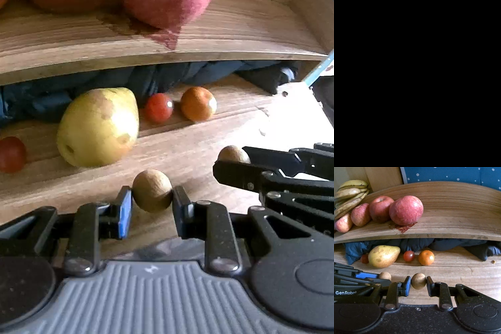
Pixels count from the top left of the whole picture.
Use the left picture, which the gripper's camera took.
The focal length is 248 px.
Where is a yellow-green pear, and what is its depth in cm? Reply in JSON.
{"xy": [99, 127], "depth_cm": 14.5}
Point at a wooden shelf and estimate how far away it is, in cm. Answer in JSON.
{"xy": [250, 27], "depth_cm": 22.7}
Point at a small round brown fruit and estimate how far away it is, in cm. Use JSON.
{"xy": [152, 191], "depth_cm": 14.2}
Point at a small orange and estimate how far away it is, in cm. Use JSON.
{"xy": [197, 104], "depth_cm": 21.2}
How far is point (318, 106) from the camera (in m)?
0.33
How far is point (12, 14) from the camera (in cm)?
13.8
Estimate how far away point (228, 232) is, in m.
0.08
